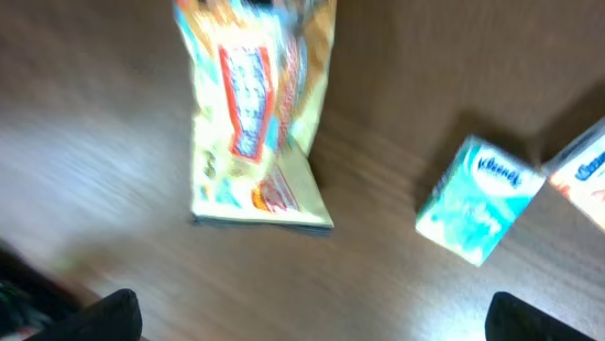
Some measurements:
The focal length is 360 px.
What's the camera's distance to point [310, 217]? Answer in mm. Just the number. 268
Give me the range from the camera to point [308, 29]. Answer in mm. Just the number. 236
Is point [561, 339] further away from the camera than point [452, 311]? Nope.
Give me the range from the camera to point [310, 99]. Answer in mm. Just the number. 257
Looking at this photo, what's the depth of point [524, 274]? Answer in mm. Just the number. 262
